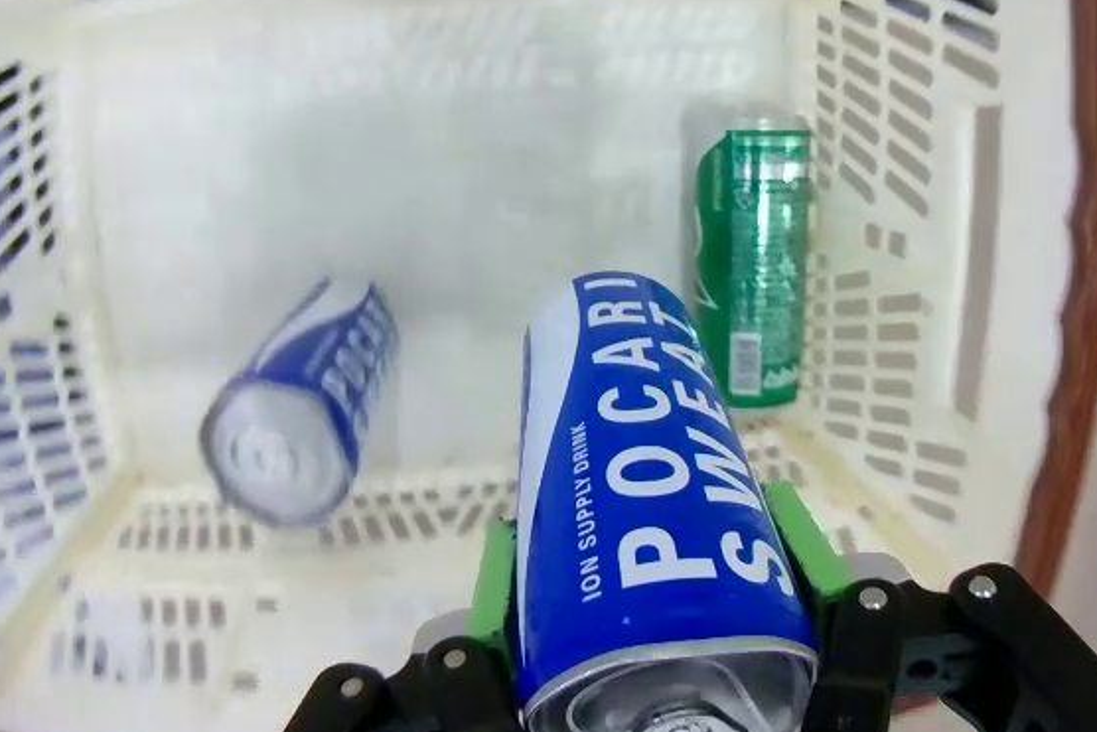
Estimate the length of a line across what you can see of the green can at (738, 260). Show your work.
True size ≈ 5.3 cm
Edges: (693, 260), (807, 260)
Size in the image = 807 - 693 = 114 px
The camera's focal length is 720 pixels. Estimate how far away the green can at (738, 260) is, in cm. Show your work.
Distance from the camera = focal length * true size / size in the image = 720 * 5.3 / 114 = 33.5 cm
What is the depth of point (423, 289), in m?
0.33
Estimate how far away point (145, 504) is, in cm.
30.0
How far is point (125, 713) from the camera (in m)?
0.17
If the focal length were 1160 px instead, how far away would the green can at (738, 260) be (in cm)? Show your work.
Distance from the camera = focal length * true size / size in the image = 1160 * 5.3 / 114 = 53.9 cm
